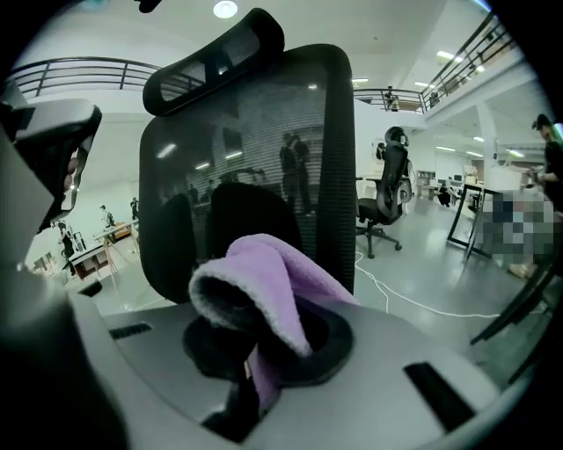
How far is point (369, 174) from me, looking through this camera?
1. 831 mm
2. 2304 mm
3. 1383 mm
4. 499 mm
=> 2
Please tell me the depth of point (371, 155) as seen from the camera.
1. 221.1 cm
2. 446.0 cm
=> 1
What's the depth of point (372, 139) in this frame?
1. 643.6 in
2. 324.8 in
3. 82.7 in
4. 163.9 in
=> 3
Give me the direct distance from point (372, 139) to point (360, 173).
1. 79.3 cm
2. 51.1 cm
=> 1
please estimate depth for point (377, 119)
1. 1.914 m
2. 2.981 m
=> 1
